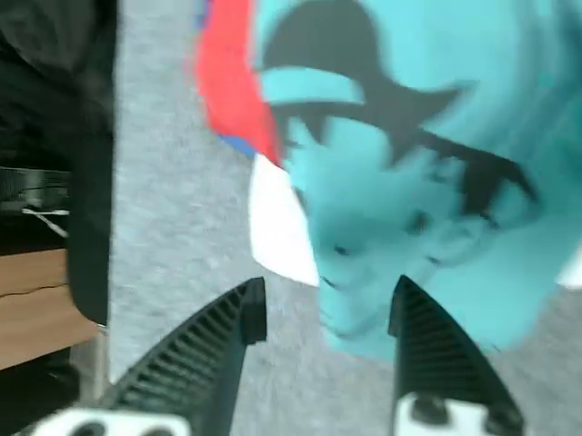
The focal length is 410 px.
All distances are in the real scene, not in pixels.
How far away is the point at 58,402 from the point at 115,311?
1.302 metres

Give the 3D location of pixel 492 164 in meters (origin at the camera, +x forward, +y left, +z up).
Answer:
(0.135, -0.066, 0.018)

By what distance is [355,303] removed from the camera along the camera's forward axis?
0.498 ft

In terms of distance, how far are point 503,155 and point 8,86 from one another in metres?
0.624

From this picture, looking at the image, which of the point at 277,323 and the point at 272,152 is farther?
the point at 277,323

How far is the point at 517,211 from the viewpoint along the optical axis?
0.490ft

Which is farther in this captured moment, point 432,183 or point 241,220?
point 241,220

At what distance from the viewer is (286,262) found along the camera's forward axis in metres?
0.242

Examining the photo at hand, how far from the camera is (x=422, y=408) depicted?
0.076 meters

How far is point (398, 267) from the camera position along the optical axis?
15.1cm

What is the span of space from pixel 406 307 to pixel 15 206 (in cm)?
145.1

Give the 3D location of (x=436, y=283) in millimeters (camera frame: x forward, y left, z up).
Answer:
(167, -60, -26)

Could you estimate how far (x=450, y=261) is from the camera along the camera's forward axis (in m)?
0.162

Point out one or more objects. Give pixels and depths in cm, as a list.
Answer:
- teal shirt [427, 181]: 12.7 cm

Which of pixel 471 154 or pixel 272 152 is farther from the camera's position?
pixel 272 152

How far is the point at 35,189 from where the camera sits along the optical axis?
131.4 cm

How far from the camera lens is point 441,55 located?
109mm

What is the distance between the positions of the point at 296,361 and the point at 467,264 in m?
0.161
